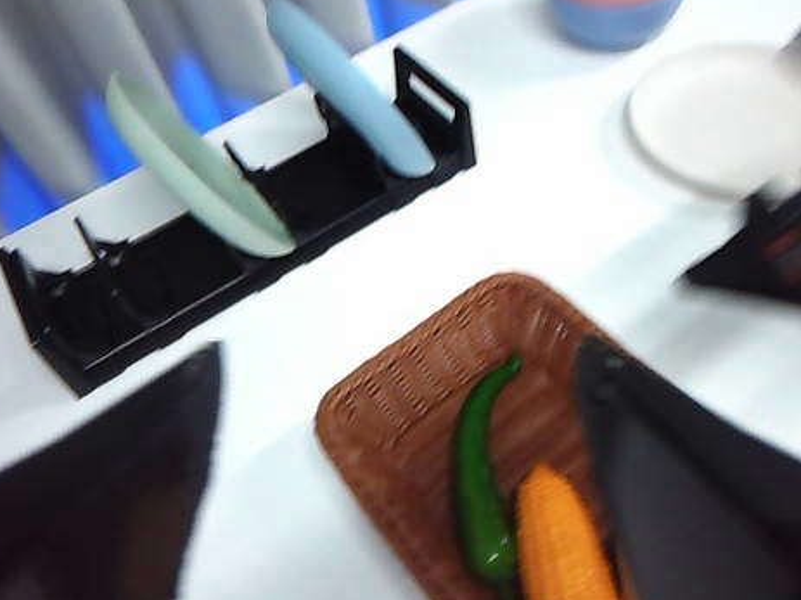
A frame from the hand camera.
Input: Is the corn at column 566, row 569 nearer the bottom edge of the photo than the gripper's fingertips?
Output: yes
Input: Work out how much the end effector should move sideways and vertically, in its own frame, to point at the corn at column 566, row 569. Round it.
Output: 9 centimeters right, 28 centimeters down
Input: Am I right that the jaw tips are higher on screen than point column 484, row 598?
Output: yes
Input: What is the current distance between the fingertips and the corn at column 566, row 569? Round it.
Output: 37 centimeters
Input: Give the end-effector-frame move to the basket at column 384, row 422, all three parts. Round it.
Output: 1 centimeter to the left, 27 centimeters down, 36 centimeters forward
